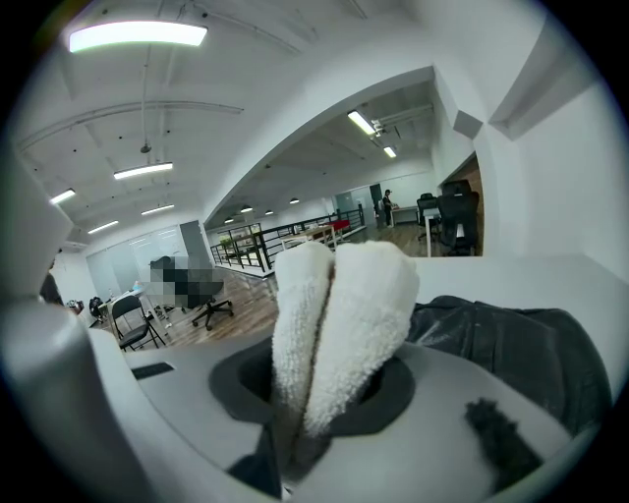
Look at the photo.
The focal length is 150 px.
camera depth of the spot at (279,118)	1.6 meters.
nearer of the spot at (270,287) and the spot at (374,228)	The spot at (270,287).
farther from camera (the spot at (210,326) vs the spot at (388,181))	The spot at (388,181).
depth reading for the spot at (264,309)	1.9 meters.
the spot at (264,309) to the spot at (279,118) straight line	2.6 meters.
the spot at (251,296) z-depth	2.4 meters.
distance the spot at (251,296) to the spot at (270,287)	0.4 meters.
